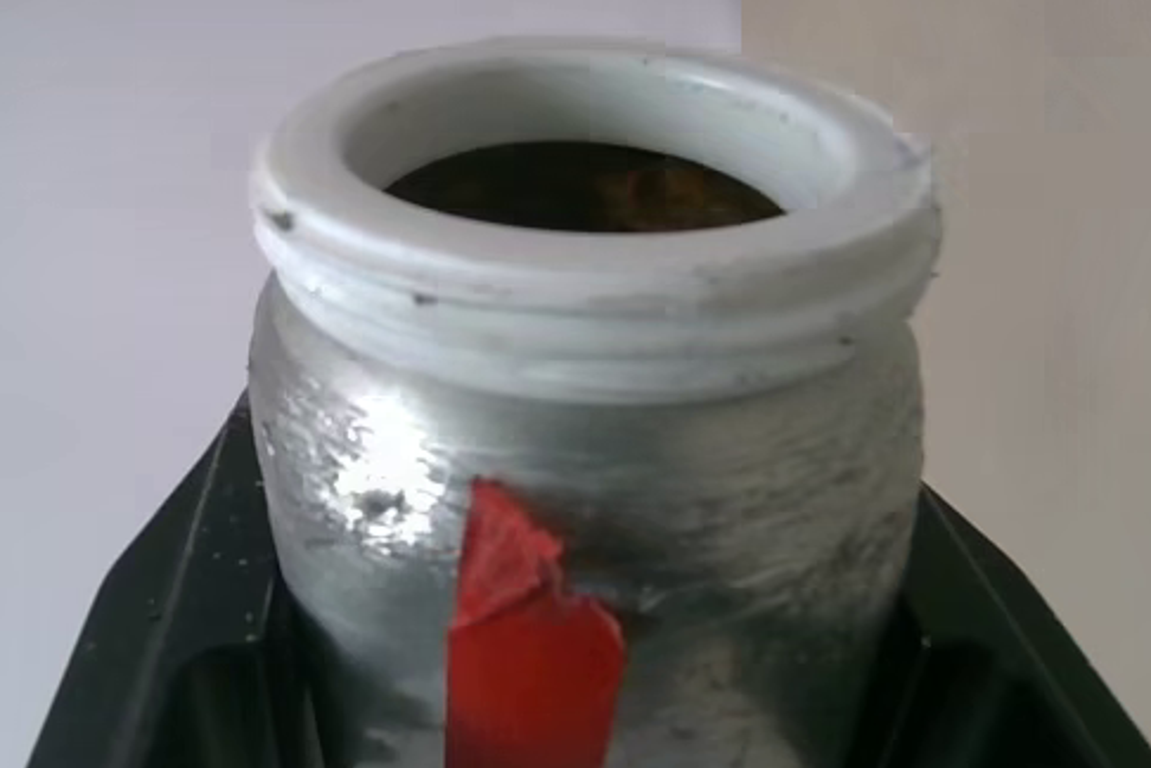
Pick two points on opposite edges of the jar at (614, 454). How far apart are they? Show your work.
Actual span ≈ 4.3 cm
Edges: (259, 448), (919, 460)
Span in the image = √((919 − 259)² + (460 − 448)²) = 660 px
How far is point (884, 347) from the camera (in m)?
0.055
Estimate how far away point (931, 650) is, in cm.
6.0
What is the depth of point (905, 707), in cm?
6.2
